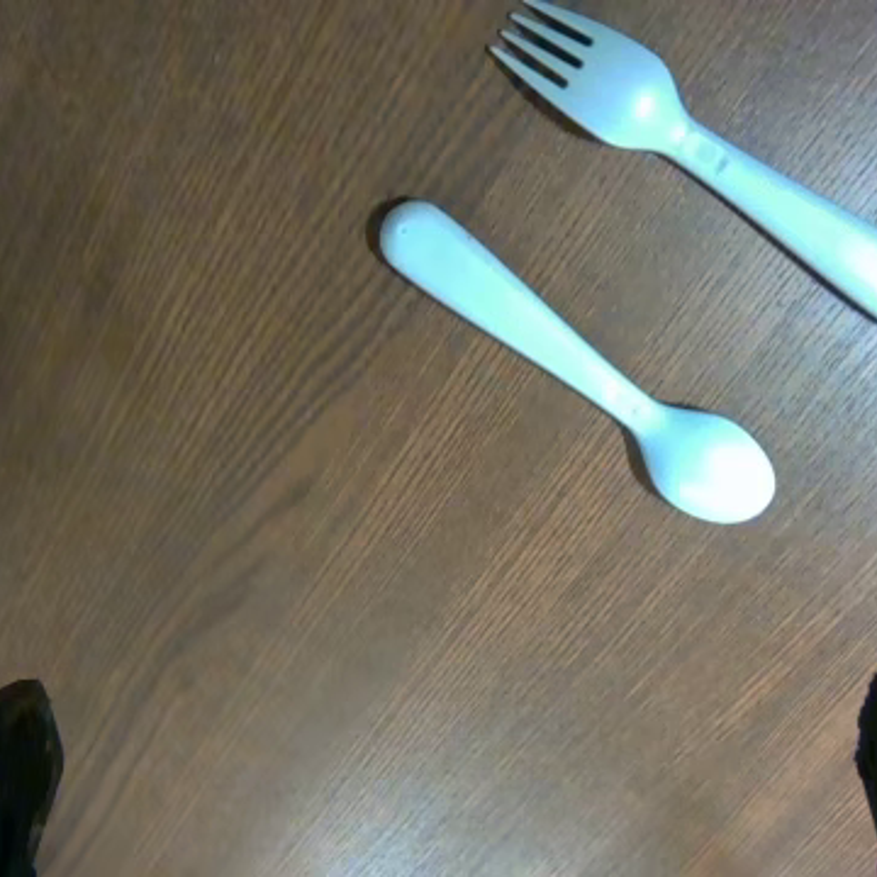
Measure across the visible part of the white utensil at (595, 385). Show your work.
Actual span: about 15.6 cm
Edges: (380, 230), (763, 506)
Span in the image = sqrt((763 - 380)^2 + (506 - 230)^2) = 472 px
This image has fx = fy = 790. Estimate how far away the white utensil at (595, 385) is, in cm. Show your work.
Distance = focal length * actual span / span in the image = 790 * 15.6 / 472 = 26.1 cm
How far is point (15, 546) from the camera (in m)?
0.282
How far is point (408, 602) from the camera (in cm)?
28.8
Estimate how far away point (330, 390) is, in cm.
26.1
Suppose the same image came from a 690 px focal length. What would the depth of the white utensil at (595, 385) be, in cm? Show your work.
Distance = focal length * actual span / span in the image = 690 * 15.6 / 472 = 22.8 cm
